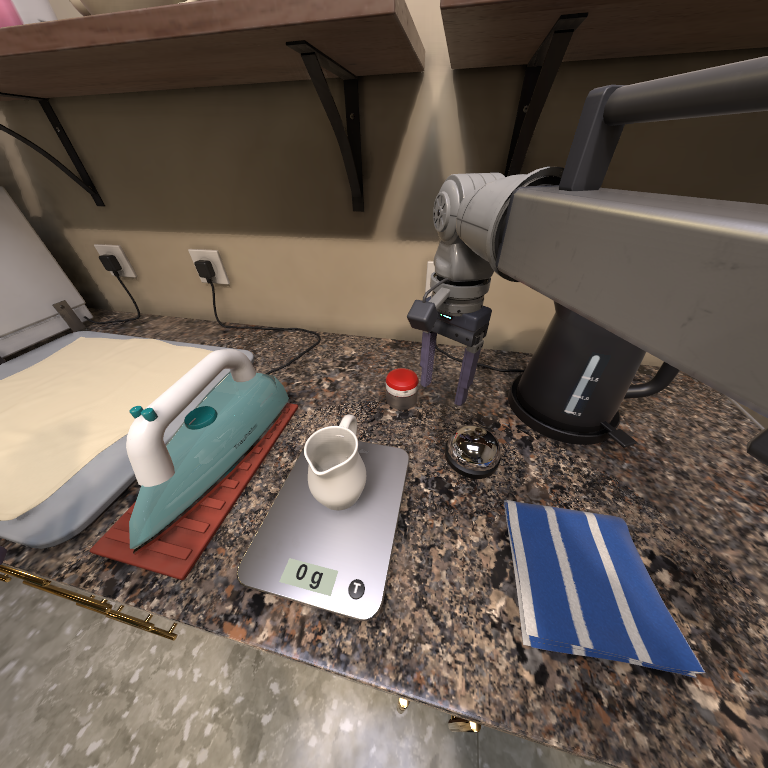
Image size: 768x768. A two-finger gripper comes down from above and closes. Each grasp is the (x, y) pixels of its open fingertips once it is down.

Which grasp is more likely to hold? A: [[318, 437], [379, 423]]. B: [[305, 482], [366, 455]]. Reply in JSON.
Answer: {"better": "B", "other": "slips"}

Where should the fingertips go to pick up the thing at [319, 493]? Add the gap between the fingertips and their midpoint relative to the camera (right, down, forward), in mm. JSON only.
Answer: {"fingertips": [[299, 471], [367, 453]], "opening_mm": 84, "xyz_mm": [-60, 96, 345]}

